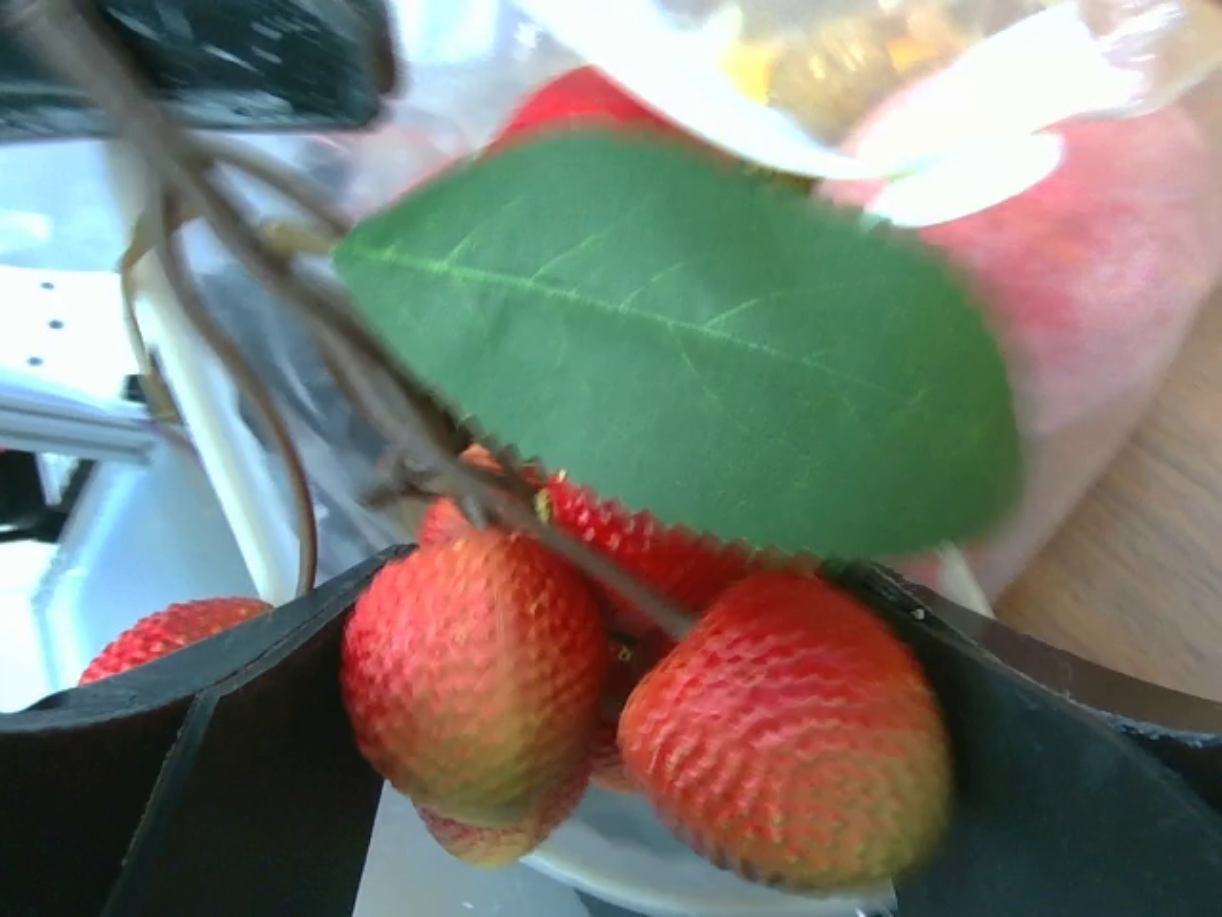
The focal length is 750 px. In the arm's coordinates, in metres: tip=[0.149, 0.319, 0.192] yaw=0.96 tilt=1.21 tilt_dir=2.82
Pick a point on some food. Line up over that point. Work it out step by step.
Food: pixel (783, 736)
Going straight down, the gripper lands at: (897, 603)
Offset right in the picture: about 0.052 m (measured parallel to the ground, though from here the point appears left of the landing spot)
Offset up in the picture: about -0.027 m
Picture right, in the arm's axes = (cos(yaw), sin(yaw)) = (cos(0.96), sin(0.96)) = (0.574, 0.819)
Picture up, in the arm's axes = (-sin(yaw), cos(yaw)) = (-0.819, 0.574)
Move = offset right * picture right + offset up * picture up = 0.052 * (0.574, 0.819) + (-0.027) * (-0.819, 0.574) = (0.052, 0.027) m
New position = tip + move = (0.149, 0.319) + (0.052, 0.027) = (0.201, 0.346) m
Distance to move = sqrt(0.052^2 + 0.027^2) = 0.059 m
Lined up before moving (within 0.02 m)? 0.059 >= 0.02, so no
